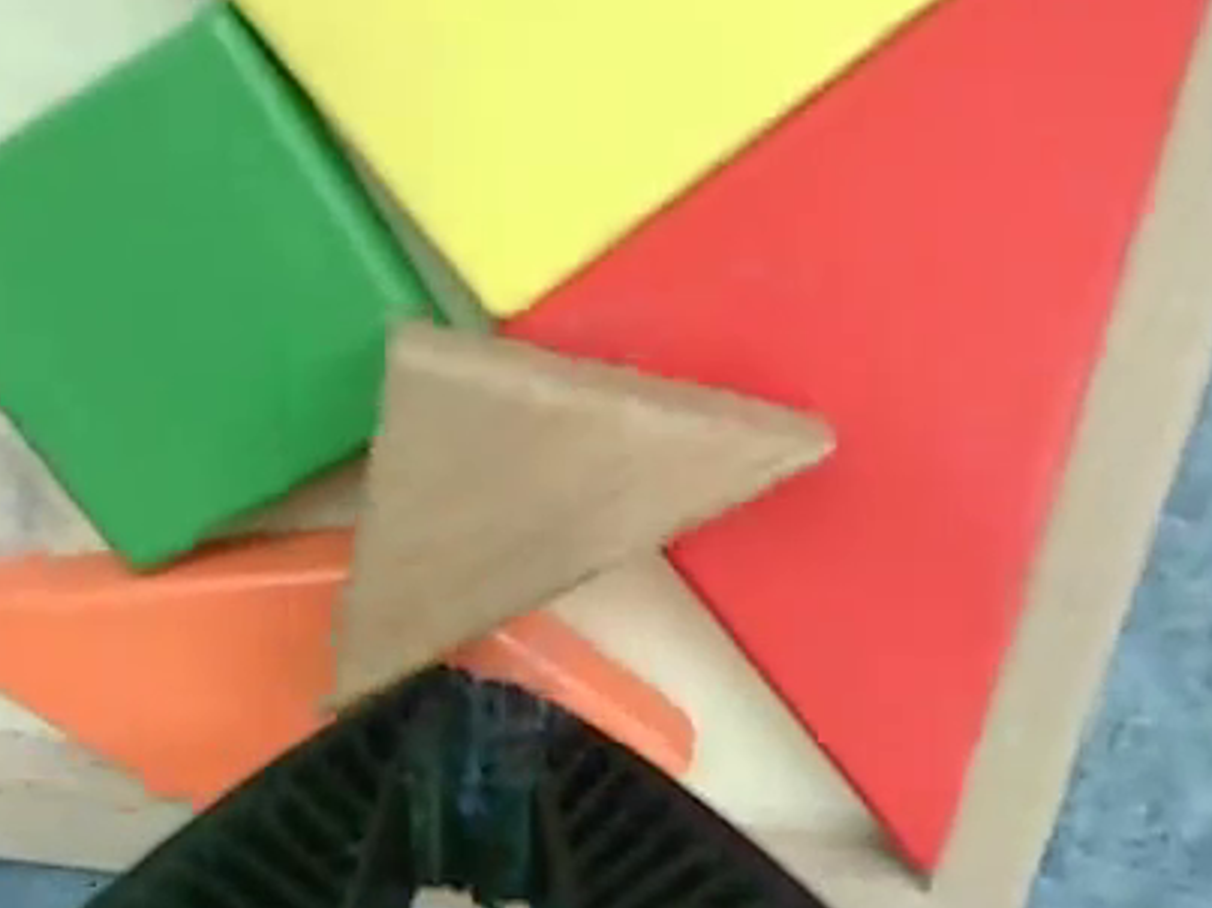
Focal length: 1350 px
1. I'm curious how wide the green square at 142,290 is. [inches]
Maybe 1.4 inches.
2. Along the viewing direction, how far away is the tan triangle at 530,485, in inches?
I'd say 3.9 inches.
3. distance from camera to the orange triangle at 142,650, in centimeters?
The camera is 12.3 centimeters from the orange triangle at 142,650.
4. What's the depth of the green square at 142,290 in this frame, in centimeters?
10.8 centimeters from the camera.
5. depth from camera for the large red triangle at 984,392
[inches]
Somewhere near 4.4 inches.
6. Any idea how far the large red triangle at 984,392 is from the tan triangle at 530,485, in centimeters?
I'd say 4.0 centimeters.
